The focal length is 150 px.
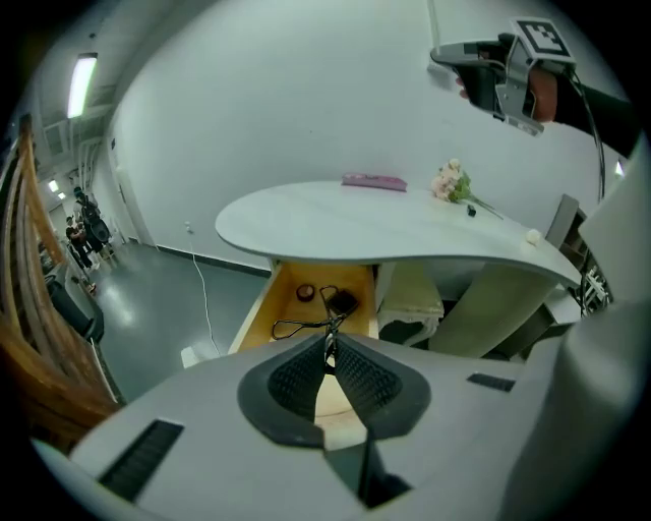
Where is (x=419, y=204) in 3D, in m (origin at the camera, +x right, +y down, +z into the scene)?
(0.258, -0.152, 0.367)

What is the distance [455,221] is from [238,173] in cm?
100.8

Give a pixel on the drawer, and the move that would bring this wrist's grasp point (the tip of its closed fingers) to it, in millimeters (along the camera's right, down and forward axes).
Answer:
[262,306], offset (-126, 37, 161)

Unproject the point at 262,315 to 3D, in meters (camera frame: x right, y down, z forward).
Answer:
(-0.119, 0.108, 0.271)

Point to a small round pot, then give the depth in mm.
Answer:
(303,294), 393 mm

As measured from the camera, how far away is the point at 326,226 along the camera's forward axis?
0.23m

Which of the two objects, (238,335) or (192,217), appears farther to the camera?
(192,217)

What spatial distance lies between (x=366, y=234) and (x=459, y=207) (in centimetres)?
44.9

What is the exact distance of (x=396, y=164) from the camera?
0.56 m

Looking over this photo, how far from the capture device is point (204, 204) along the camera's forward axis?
935 mm

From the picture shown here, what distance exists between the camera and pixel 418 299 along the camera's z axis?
0.52m

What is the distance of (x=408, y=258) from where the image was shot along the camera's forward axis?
0.17 m

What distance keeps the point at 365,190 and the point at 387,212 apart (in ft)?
0.67

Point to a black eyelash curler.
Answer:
[306, 327]

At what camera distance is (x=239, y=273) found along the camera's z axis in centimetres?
123.9

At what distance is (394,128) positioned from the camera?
0.48 m

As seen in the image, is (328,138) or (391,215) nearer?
(391,215)

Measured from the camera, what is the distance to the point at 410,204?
363mm

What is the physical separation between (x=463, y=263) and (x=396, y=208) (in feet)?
2.47

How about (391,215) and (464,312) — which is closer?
(391,215)
